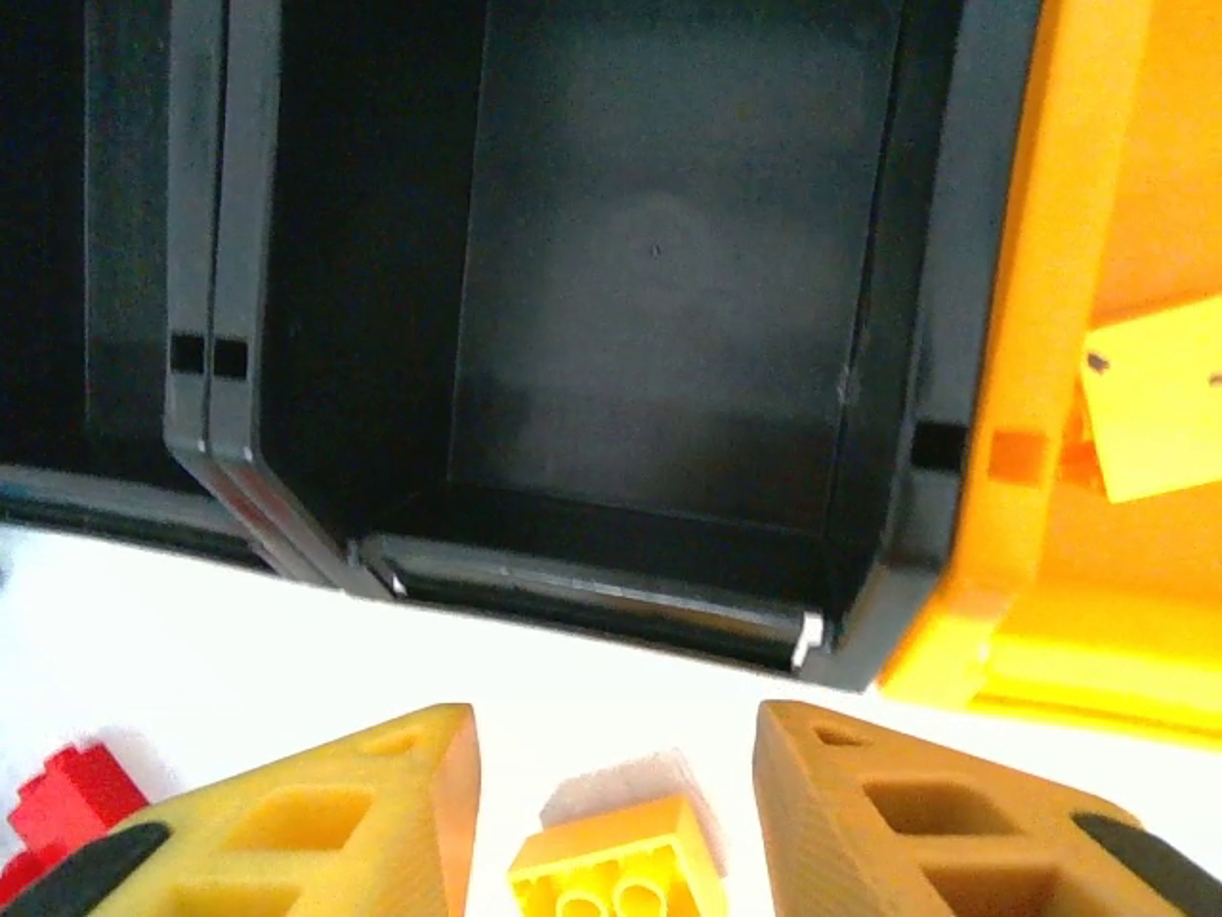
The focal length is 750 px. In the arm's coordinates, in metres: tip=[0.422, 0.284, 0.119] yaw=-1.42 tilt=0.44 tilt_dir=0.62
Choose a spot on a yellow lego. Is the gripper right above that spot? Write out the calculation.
Yellow lego: at (611, 870)
Going straight down, the gripper lands at: (673, 620)
Gap right in the image ≈ -0.020 m
Gap up in the image ≈ -0.073 m
Image right, in the arm's axes = (cos(yaw), sin(yaw)) = (cos(-1.42), sin(-1.42)) = (0.150, -0.989)
Image up, in the arm's axes = (-sin(yaw), cos(yaw)) = (0.989, 0.150)
Move = gap right * image right + gap up * image up = -0.020 * (0.150, -0.989) + (-0.073) * (0.989, 0.150) = (-0.075, 0.009) m
New position = tip + move = (0.422, 0.284) + (-0.075, 0.009) = (0.347, 0.293) m
Length of the move = sqrt((-0.075)^2 + 0.009^2) = 0.076 m
Lined up (within 0.02 m)? 0.076 >= 0.02, so no
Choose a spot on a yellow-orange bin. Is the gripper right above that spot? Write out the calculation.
Yellow-orange bin: at (1014, 287)
Going straight down, the gripper lands at: (673, 620)
Gap right in the image ≈ 0.050 m
Gap up in the image ≈ 0.056 m
Image right, in the arm's axes = (cos(yaw), sin(yaw)) = (cos(-1.42), sin(-1.42)) = (0.150, -0.989)
Image up, in the arm's axes = (-sin(yaw), cos(yaw)) = (0.989, 0.150)
Move = gap right * image right + gap up * image up = 0.050 * (0.150, -0.989) + 0.056 * (0.989, 0.150) = (0.063, -0.041) m
New position = tip + move = (0.422, 0.284) + (0.063, -0.041) = (0.485, 0.243) m
Length of the move = sqrt(0.063^2 + (-0.041)^2) = 0.075 m
Lined up (within 0.02 m)? 0.075 >= 0.02, so no
